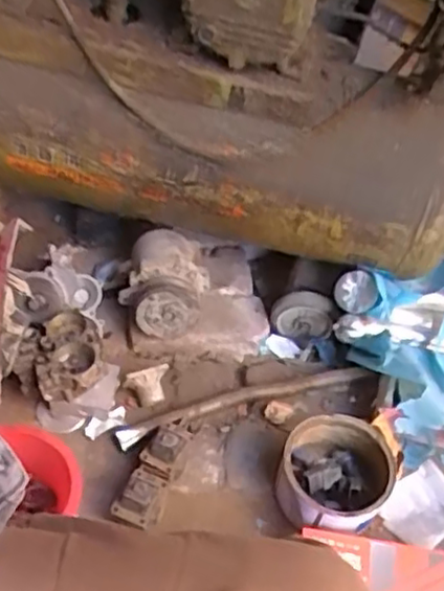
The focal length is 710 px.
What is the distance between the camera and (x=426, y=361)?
43.29 inches

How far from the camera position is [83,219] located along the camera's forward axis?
1246 mm

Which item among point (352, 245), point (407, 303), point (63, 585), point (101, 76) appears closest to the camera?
point (63, 585)

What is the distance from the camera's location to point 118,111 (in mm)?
975

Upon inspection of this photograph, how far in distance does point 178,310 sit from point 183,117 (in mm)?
281

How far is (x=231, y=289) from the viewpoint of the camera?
48.17 inches

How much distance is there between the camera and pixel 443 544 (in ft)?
3.156

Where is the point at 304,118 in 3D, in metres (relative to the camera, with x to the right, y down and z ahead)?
(0.110, -0.233, 0.983)

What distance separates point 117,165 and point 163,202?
0.087 metres

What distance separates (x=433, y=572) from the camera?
2.926 ft

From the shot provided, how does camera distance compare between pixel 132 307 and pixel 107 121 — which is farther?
pixel 132 307

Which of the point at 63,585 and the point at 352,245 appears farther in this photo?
the point at 352,245

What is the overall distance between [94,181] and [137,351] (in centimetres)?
27.5

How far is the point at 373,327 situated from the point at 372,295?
66mm

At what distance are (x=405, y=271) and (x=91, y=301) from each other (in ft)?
1.590

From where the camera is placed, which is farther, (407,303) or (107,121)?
(407,303)

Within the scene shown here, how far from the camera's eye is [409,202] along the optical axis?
3.332ft

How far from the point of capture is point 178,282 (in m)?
1.095

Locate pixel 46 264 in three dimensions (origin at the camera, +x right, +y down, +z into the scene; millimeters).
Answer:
(-271, -46, 1111)

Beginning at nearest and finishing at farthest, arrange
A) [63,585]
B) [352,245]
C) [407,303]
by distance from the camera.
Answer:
[63,585]
[352,245]
[407,303]

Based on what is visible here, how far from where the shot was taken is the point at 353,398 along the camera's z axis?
3.708 ft

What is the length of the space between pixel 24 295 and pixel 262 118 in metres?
0.429

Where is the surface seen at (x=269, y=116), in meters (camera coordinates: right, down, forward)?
(0.064, -0.237, 0.984)
